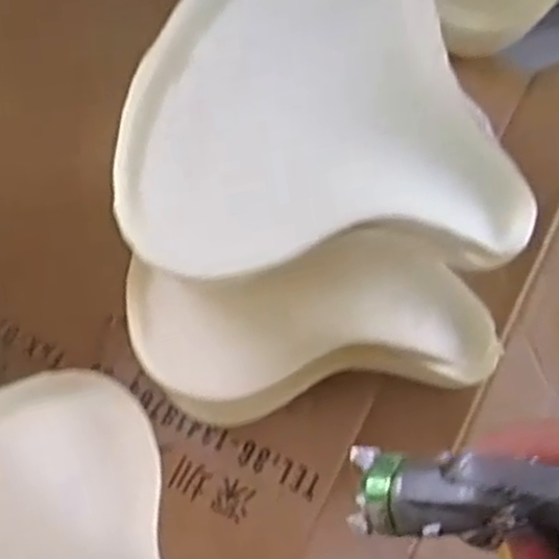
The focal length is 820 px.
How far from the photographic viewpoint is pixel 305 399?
66.0 cm

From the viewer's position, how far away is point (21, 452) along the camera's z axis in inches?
21.00

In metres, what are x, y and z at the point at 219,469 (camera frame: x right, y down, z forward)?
(-0.047, 0.149, 0.633)

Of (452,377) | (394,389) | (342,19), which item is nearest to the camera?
(342,19)

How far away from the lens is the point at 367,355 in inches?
22.91

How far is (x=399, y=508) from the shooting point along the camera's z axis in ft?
0.94

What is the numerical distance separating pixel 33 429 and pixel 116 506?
74 mm

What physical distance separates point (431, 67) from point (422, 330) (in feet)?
0.62

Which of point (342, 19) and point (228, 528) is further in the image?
point (228, 528)

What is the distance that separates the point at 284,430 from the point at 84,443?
0.576ft

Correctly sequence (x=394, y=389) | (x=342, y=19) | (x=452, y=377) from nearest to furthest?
(x=342, y=19)
(x=452, y=377)
(x=394, y=389)

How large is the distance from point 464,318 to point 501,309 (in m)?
0.11

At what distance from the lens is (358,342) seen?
57.5 centimetres

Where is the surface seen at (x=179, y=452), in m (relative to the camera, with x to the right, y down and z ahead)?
(-0.078, 0.136, 0.640)

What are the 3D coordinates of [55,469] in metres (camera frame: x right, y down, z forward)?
(-0.146, 0.125, 0.534)

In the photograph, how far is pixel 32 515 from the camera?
528 mm

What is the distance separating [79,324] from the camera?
685mm

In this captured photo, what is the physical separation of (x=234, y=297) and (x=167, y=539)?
0.20m

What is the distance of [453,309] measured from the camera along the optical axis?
584 millimetres

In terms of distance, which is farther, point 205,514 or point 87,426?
point 205,514

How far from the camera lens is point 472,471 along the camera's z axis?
9.75 inches

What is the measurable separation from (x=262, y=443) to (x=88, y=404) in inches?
6.36

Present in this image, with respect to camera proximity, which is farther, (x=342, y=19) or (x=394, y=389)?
(x=394, y=389)
